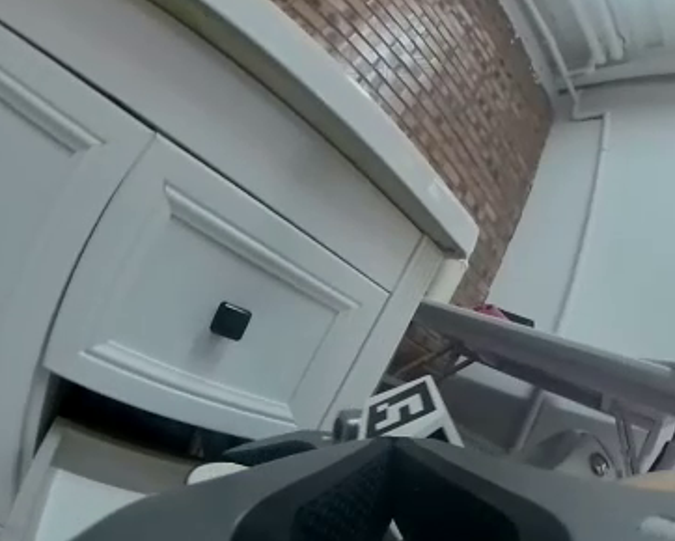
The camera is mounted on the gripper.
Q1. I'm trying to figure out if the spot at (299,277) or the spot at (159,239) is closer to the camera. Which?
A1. the spot at (159,239)

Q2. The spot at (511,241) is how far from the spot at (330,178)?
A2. 1.642 metres

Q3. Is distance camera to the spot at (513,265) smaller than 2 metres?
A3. yep

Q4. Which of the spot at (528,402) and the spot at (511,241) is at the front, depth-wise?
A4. the spot at (528,402)

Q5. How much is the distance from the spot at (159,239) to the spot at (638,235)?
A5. 1.853 metres

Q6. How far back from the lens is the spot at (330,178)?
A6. 0.301 metres

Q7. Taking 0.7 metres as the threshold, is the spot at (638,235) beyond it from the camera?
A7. yep

